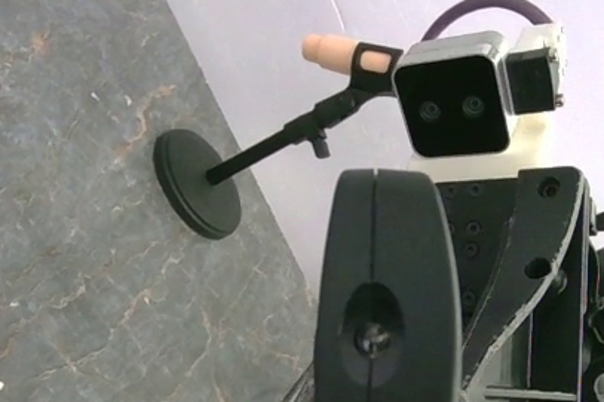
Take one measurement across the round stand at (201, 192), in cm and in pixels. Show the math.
Real span ≈ 11.3 cm
Edge pixels: (168, 131), (225, 236)
Span in the image = √((225 - 168)² + (236 - 131)²) = 119 px
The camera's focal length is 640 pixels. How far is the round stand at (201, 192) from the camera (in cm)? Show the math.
Distance from the camera = focal length · real span / span in the image = 640 · 11.3 / 119 = 60.8 cm
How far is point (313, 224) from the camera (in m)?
0.830
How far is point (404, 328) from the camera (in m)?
0.071
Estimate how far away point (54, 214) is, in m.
0.447
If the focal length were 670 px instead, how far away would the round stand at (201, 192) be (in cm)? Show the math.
Distance from the camera = focal length · real span / span in the image = 670 · 11.3 / 119 = 63.6 cm
